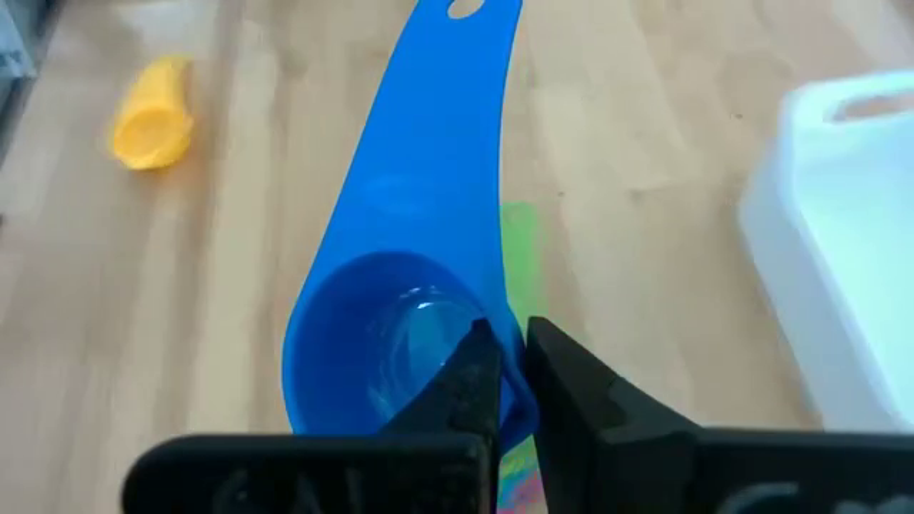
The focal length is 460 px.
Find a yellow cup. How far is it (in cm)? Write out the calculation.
Pixel: (150, 134)
Opposite edges: (120, 112), (186, 112)
Size in the image = 186 - 120 = 66 px
Real size ≈ 4.9 cm
Distance = focal length × real size / size in the image = 460 × 4.9 / 66 = 34.2 cm
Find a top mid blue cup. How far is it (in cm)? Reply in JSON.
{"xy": [404, 280], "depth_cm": 12.2}
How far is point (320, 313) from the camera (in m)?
0.116
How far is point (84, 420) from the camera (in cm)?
26.7
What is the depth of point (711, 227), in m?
0.280
